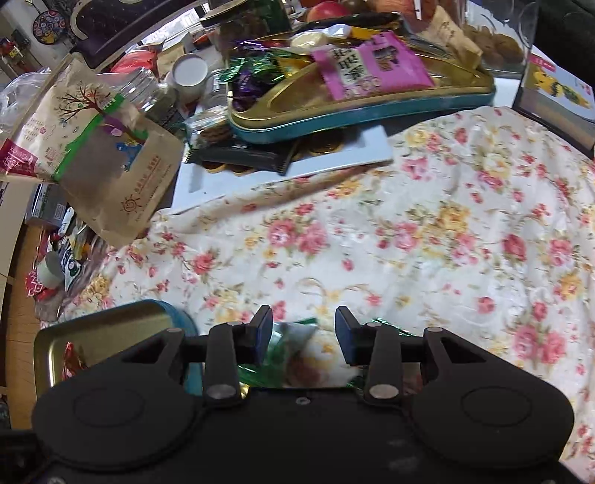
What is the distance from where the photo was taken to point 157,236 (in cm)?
24.5

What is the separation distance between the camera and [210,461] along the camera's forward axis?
3.6 centimetres

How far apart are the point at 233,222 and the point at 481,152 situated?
0.247m

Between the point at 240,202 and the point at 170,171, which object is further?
the point at 170,171

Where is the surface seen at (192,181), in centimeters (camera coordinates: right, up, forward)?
(-12.3, 6.9, 28.3)

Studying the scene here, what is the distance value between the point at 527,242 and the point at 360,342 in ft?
0.606

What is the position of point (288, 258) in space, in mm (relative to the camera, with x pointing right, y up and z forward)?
(-14, -11, 226)

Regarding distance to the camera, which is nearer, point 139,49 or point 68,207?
point 68,207

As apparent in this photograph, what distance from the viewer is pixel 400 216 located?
0.701 ft

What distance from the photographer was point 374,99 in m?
0.216

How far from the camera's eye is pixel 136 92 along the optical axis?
10.24 inches

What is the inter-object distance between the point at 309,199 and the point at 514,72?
349mm

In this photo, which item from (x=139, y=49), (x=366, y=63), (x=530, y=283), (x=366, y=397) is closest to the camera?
(x=366, y=397)

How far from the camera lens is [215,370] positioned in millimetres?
64

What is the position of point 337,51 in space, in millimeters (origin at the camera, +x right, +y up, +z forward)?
(32, 186, 220)

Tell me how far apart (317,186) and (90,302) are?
288 mm

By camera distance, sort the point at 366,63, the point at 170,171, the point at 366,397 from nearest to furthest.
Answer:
1. the point at 366,397
2. the point at 366,63
3. the point at 170,171

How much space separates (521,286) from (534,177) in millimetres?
109

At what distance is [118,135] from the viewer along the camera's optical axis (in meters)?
0.242

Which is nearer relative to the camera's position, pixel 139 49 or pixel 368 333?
pixel 368 333

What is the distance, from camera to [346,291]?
0.203 meters

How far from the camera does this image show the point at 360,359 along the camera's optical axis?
9.4 centimetres

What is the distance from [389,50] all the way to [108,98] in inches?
12.80
